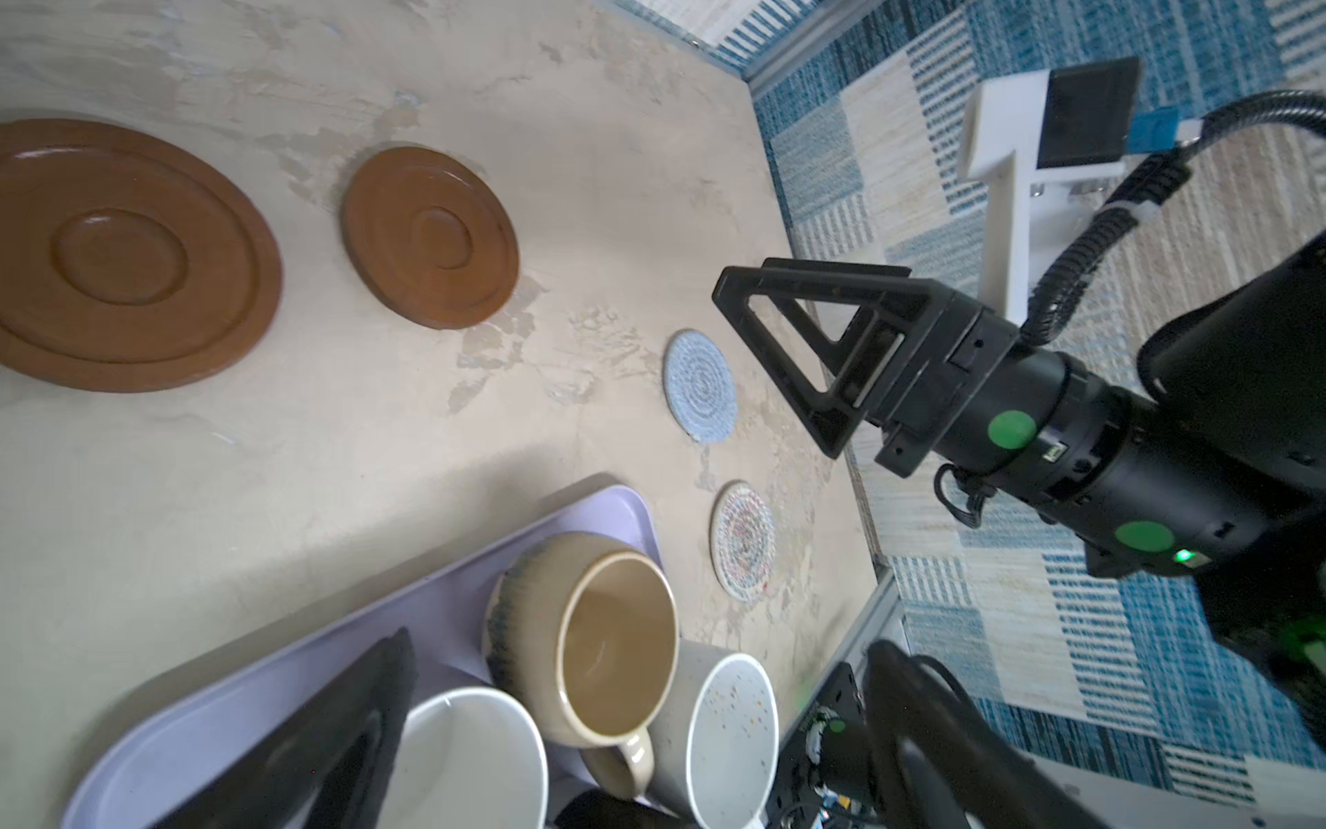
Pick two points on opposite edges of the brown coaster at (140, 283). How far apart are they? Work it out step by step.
Actual span ≈ 11.0 cm
Opposite edges: (140, 133), (140, 390)
Span in the image = 390 - 133 = 257 px
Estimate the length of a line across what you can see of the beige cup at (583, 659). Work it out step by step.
Actual span ≈ 10.5 cm
Opposite edges: (483, 638), (672, 679)
Span in the image = sqrt((672 - 483)^2 + (679 - 638)^2) = 193 px
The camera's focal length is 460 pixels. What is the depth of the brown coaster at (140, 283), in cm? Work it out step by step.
Depth = focal length * actual span / span in the image = 460 * 11.0 / 257 = 19.7 cm
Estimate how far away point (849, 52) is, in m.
0.63
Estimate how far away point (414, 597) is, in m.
0.26
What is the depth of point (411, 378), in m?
0.28
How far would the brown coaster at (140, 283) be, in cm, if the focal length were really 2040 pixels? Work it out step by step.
Depth = focal length * actual span / span in the image = 2040 * 11.0 / 257 = 87.3 cm
